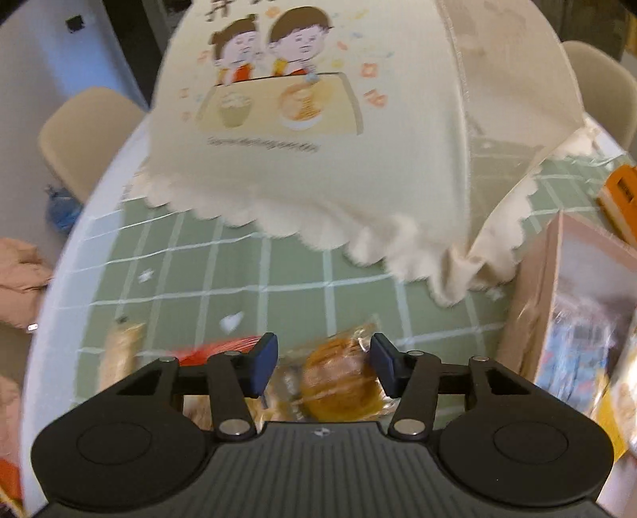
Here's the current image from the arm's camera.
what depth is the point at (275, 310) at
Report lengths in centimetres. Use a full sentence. From the viewpoint of this photo, the point at (275, 310) is 20.9 cm away.
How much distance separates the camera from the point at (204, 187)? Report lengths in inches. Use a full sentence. The depth of the point at (204, 187) is 10.9 in.
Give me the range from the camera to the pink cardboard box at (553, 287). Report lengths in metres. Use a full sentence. The range from the camera to the pink cardboard box at (553, 287) is 0.117 m.
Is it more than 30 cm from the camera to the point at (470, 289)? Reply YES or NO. NO
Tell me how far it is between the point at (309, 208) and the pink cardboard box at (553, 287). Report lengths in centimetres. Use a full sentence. Going straight from the point at (309, 208) to the pink cardboard box at (553, 287) covers 18.7 cm.
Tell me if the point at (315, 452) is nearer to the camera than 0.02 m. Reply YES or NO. NO
